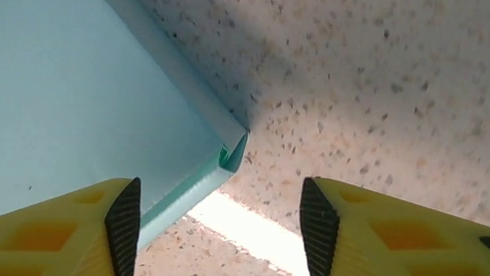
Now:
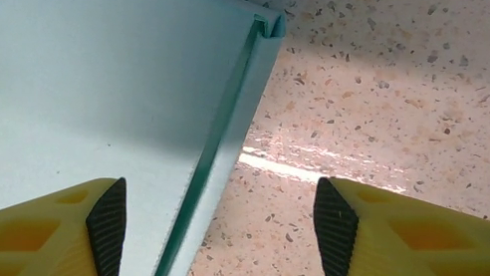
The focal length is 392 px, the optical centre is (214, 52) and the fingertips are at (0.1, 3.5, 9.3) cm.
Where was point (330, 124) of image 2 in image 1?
[266, 205]
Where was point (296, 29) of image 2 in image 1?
[256, 114]
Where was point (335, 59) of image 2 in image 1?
[283, 148]
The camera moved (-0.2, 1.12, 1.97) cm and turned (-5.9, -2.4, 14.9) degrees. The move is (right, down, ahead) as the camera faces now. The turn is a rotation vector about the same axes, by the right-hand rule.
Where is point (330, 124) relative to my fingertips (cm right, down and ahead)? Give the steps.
In image 1: (266, 205)
Lens distortion: small
Without the rotation = (266, 205) rotated by (5.9, 2.4, -14.9) degrees = (312, 142)
Shift in x = 312 − 330 = -18 px
Pixels from centre = 312 − 214 = 98 px
Depth = (focal length × move right − pixels from centre × move ahead) / shift = (392 × (-0.2) − 98 × 1.97) / (-18) = (-78.4 − 193.06) / (-18) = -271.46 / (-18) = 15.1 cm
Right of the camera = (x − centre x) × depth / focal length = (330 − 214) × 15.1 / 392 = 4.5 cm
Down from the camera = (y − centre y) × depth / focal length = (124 − 52) × 15.1 / 392 = 2.8 cm
From the fingertips = (right, down, depth) − fingertips = (4.5, 2.8, 15.1) − (0.1, 3.5, 9.3) = (4.4, -0.7, 5.8) cm
Between the fingers? no
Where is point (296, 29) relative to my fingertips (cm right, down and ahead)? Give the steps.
In image 1: (256, 114)
Lens distortion: small
Without the rotation = (256, 114) rotated by (5.9, 2.4, -14.9) degrees = (281, 59)
Shift in y = 59 − 29 = 30 px
Pixels from centre = 59 − 52 = 7 px
Depth = (focal length × move down − pixels from centre × move ahead) / shift = (392 × 1.12 − 7 × 1.97) / 30 = (439.04 − 13.79) / 30 = 425.25 / 30 = 14.2 cm
Right of the camera = (x − centre x) × depth / focal length = (296 − 214) × 14.2 / 392 = 3.0 cm
Down from the camera = (y − centre y) × depth / focal length = (29 − 52) × 14.2 / 392 = -0.8 cm
From the fingertips = (right, down, depth) − fingertips = (3.0, -0.8, 14.2) − (0.1, 3.5, 9.3) = (2.9, -4.3, 4.9) cm
Between the fingers? no
